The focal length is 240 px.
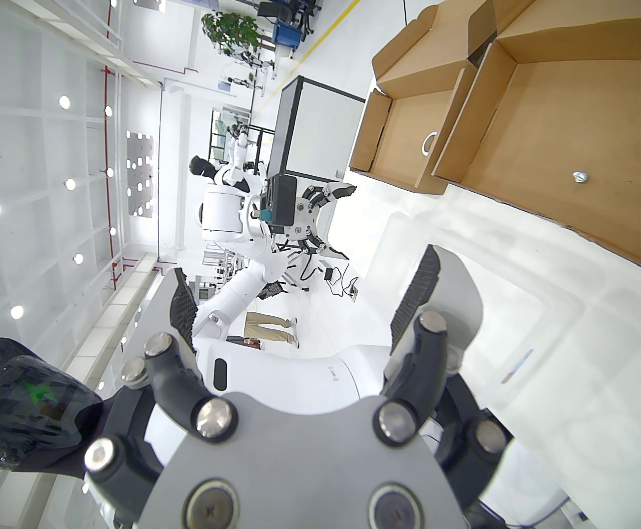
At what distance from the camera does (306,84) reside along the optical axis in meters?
0.911

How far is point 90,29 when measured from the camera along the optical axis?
2.882 m

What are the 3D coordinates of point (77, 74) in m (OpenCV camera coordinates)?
(-3.691, -2.953, 3.523)

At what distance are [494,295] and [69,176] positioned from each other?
222.27 inches

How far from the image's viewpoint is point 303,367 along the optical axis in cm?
48.8

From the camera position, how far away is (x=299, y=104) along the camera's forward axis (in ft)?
3.037

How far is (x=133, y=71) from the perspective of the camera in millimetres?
4139

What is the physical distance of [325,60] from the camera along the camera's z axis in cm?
306.4

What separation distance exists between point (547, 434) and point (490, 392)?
8.3 centimetres

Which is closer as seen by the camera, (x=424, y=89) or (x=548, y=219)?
(x=548, y=219)

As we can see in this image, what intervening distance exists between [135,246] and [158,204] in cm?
120.2

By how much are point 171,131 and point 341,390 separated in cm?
609.6

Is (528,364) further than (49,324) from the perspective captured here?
No

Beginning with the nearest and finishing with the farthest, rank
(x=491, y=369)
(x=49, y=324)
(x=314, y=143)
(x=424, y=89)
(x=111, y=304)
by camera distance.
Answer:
(x=491, y=369), (x=424, y=89), (x=314, y=143), (x=49, y=324), (x=111, y=304)

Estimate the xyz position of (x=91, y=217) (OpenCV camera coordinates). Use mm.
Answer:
(-4156, -770, 4509)

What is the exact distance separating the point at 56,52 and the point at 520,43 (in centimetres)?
544.6

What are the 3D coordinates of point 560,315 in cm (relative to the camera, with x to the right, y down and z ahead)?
(32.0, 7.3, 27.7)

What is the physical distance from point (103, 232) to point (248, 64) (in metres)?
4.573

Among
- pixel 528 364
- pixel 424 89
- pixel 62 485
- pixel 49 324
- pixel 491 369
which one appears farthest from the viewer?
pixel 49 324

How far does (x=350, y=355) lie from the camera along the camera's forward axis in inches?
21.25

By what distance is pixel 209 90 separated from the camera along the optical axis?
4.809 m

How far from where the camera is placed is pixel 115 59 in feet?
12.214

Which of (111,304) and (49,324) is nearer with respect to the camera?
(49,324)
